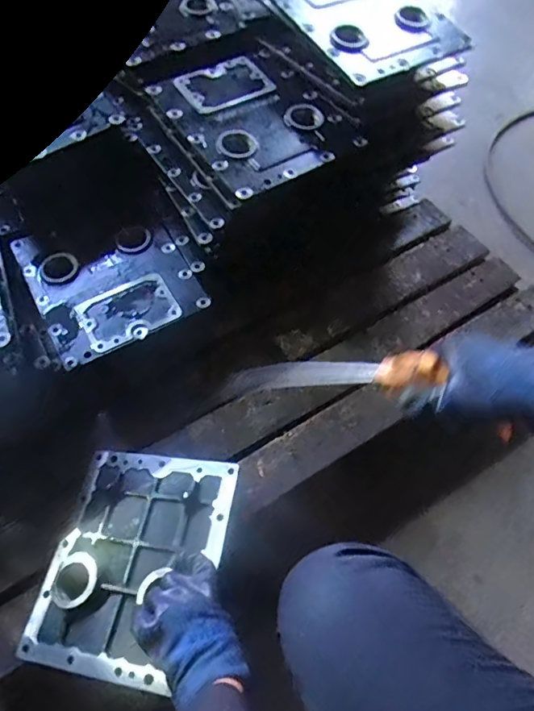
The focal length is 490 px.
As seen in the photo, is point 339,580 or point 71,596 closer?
point 339,580

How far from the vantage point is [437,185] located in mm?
1226

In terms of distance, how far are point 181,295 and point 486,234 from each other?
846mm

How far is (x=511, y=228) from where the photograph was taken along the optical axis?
45.48 inches

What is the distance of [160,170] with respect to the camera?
71.8 centimetres

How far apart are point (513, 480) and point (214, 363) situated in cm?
53.6

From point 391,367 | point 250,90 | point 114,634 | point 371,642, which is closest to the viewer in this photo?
point 371,642

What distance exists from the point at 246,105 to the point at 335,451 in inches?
20.32

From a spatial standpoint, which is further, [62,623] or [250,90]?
[250,90]

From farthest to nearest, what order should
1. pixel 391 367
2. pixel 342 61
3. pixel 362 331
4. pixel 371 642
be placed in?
pixel 362 331 → pixel 342 61 → pixel 391 367 → pixel 371 642

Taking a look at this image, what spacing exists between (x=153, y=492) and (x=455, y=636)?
1.300 ft

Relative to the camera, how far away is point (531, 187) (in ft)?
4.73

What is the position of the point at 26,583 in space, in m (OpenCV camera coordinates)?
(-0.303, 0.286, 0.620)

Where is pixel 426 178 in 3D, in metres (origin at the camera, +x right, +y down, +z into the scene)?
(0.395, -0.439, 1.225)

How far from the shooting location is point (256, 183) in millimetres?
638

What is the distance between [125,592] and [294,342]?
0.43 meters

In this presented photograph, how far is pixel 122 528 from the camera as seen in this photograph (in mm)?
615

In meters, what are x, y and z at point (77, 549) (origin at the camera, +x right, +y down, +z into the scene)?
(-0.232, 0.238, 0.605)

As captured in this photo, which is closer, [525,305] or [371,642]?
[371,642]

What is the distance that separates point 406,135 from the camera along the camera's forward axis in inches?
32.58

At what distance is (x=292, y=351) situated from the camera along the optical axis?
79.9cm

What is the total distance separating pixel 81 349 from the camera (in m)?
0.66

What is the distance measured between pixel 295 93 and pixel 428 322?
16.52 inches
